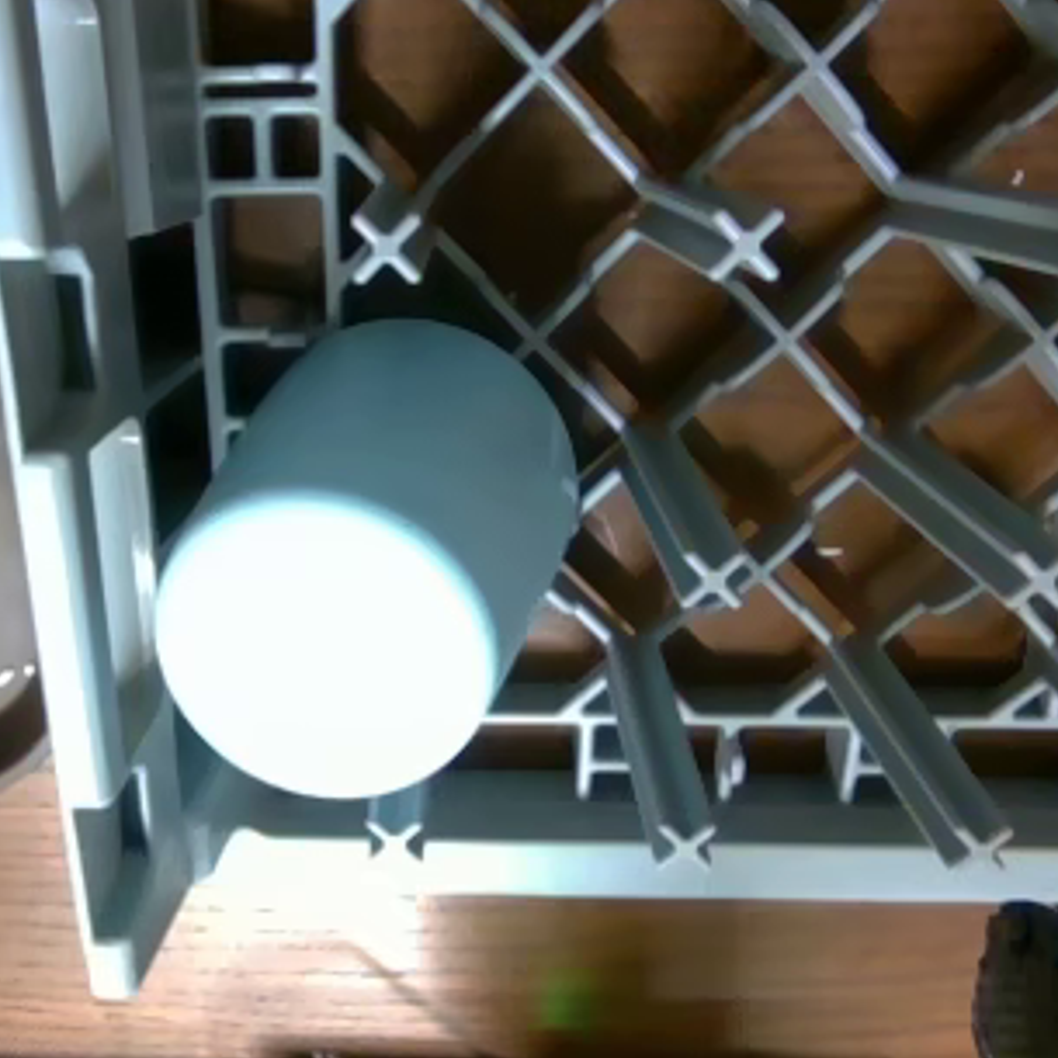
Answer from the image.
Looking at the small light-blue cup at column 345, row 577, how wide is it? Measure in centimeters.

5.7 cm

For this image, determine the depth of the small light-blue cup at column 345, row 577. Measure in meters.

0.172 m

